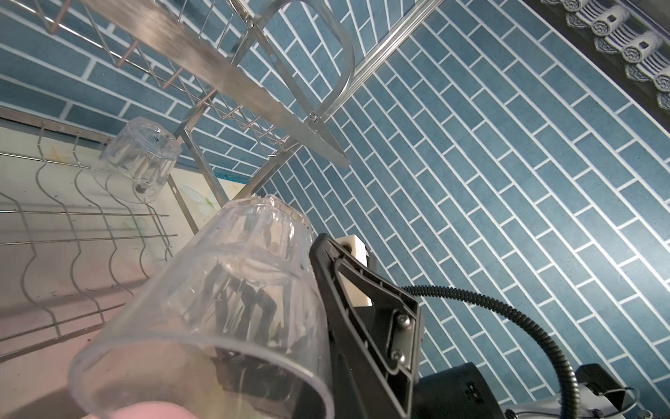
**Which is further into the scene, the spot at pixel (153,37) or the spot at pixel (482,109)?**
The spot at pixel (482,109)

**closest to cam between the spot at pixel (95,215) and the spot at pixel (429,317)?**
The spot at pixel (95,215)

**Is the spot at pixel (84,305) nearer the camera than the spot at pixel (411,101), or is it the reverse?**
The spot at pixel (84,305)

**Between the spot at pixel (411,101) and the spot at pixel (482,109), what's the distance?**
17.1 cm

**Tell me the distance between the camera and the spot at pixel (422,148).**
63.5 cm

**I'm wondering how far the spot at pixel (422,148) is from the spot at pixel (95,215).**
68.9 cm

